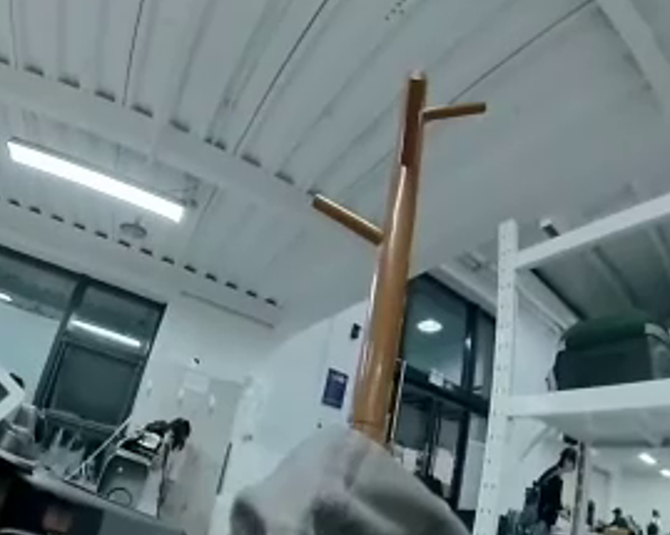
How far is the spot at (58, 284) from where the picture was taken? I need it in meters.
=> 3.30 m.
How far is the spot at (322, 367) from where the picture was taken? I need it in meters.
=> 4.05 m.
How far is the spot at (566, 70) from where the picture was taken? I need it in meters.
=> 1.47 m.
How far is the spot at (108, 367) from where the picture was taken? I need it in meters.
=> 3.21 m.
